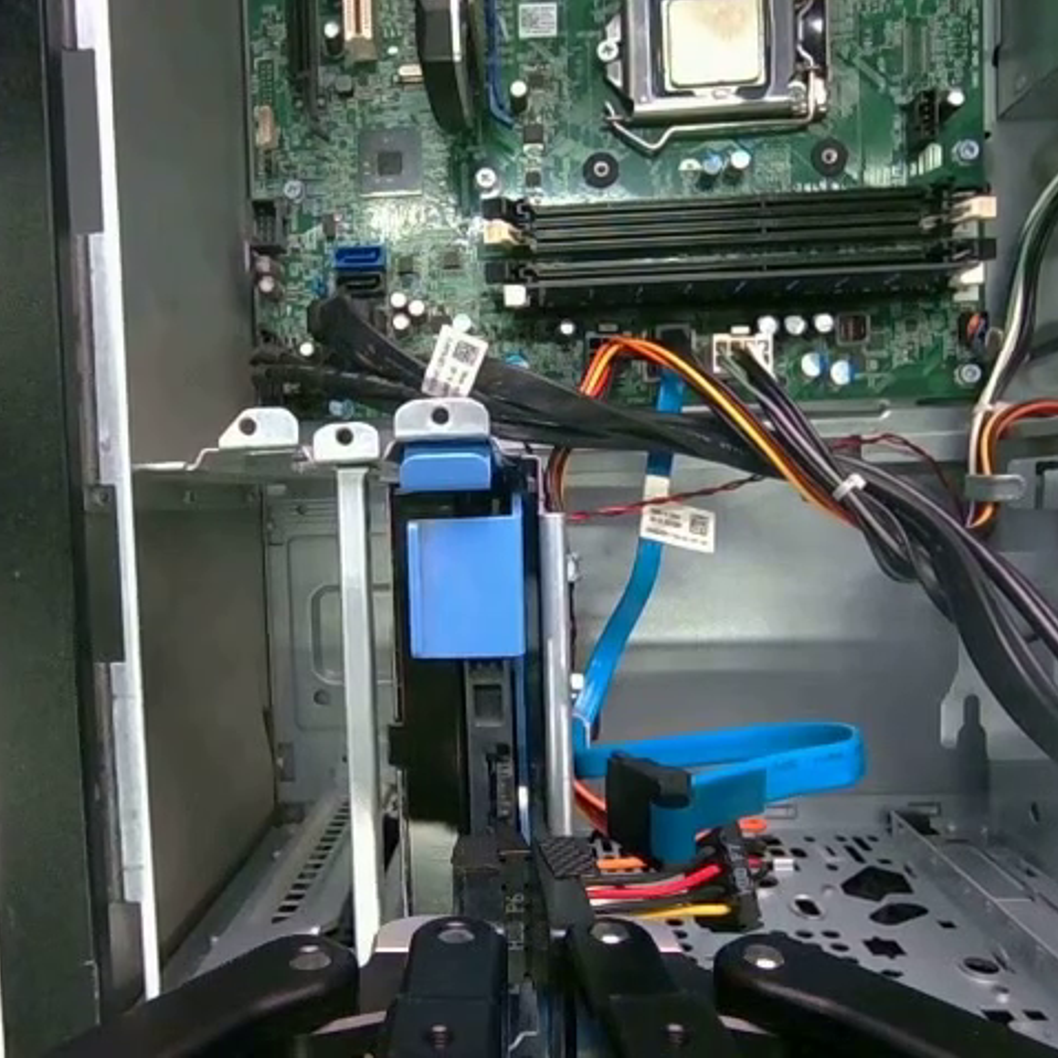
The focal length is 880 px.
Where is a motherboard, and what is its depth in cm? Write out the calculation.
Location: (542, 175)
Edges: (255, 199), (990, 199)
Size in pixels = 990 − 255 = 735 px
Real size ≈ 23.7 cm
Distance = focal length × real size ÷ size in pixels = 880 × 23.7 ÷ 735 = 28.4 cm
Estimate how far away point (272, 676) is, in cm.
32.1
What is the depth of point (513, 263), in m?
0.29
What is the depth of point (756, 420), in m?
0.24
